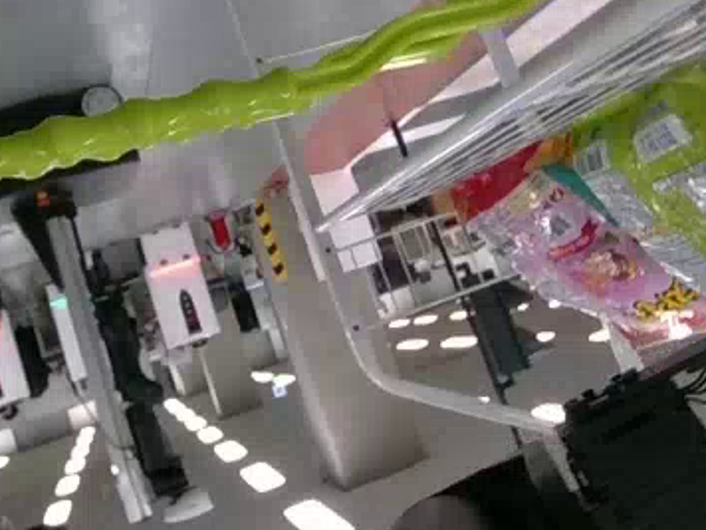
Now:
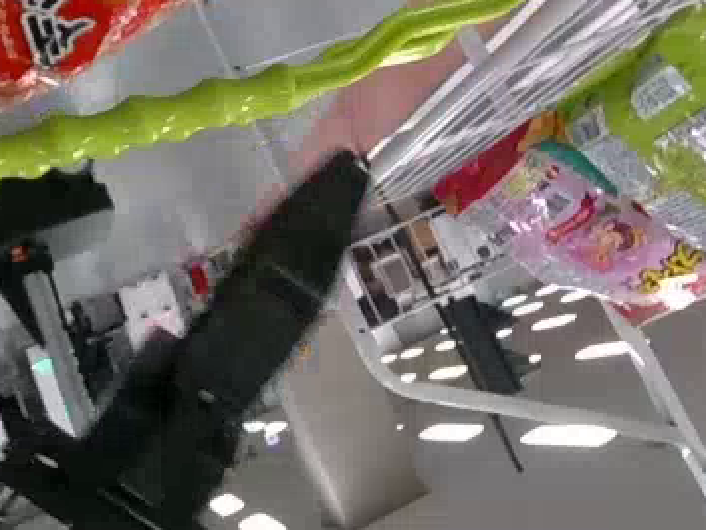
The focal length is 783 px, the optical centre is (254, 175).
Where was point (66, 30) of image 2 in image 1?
moved
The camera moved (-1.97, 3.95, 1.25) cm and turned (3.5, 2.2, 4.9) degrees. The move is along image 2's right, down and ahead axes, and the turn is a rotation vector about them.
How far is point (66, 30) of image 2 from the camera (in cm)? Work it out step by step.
Match in image 1: it moved, so can't triangulate
Depth ≈ 27.7 cm
